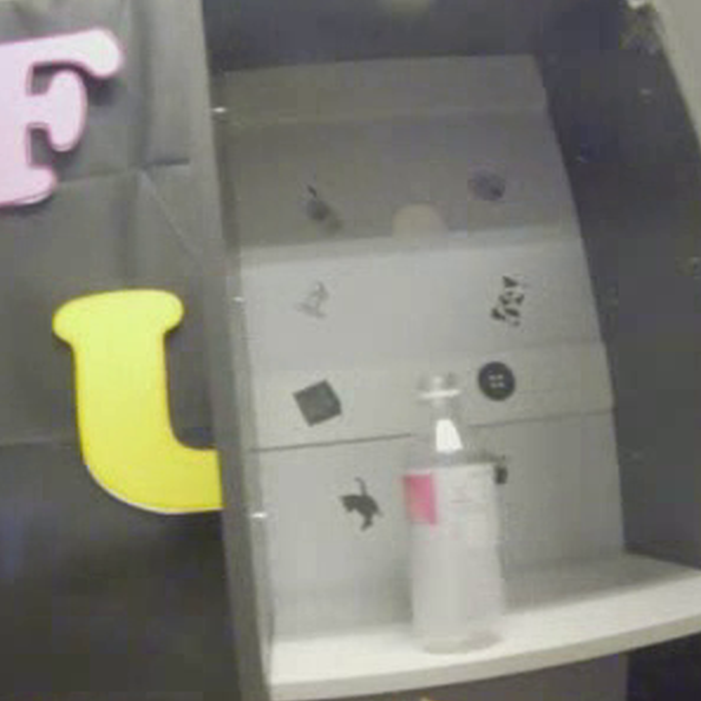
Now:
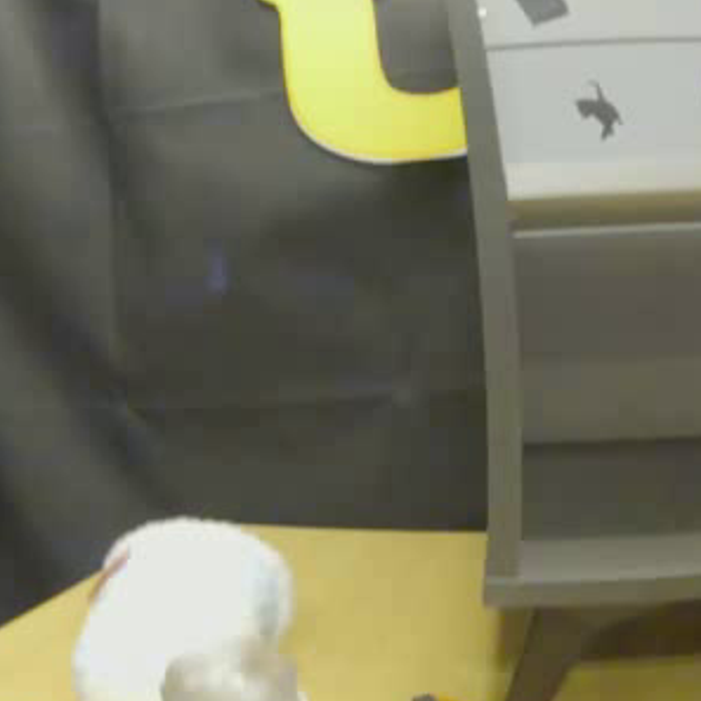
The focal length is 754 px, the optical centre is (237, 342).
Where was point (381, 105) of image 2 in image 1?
[165, 456]
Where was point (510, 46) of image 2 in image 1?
[284, 447]
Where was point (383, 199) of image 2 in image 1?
[163, 545]
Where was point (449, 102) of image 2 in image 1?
[218, 458]
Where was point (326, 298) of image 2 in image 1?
[115, 629]
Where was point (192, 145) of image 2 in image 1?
out of view
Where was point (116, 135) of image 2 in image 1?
out of view
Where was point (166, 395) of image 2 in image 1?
out of view
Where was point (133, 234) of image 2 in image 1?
out of view
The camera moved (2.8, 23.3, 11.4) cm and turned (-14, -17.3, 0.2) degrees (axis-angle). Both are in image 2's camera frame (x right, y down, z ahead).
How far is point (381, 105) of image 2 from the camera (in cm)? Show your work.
In image 1: (165, 456)
Lens distortion: too large to triangulate
Depth ≈ 78.6 cm
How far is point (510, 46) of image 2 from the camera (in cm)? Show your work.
In image 1: (284, 447)
Lens distortion: too large to triangulate
Depth ≈ 59.4 cm
